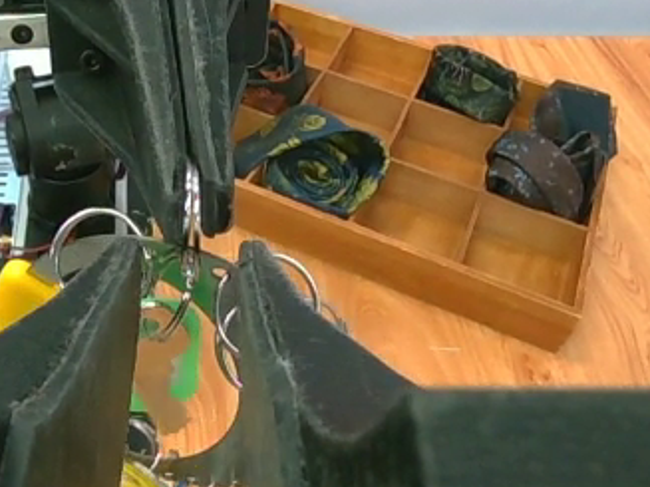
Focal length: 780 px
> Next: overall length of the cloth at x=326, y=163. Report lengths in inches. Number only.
4.2
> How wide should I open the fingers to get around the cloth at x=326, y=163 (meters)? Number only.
0.071
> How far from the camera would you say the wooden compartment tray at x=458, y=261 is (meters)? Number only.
0.590
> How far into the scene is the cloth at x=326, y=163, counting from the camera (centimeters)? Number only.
63.7
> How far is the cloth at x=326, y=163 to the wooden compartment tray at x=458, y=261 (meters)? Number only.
0.129
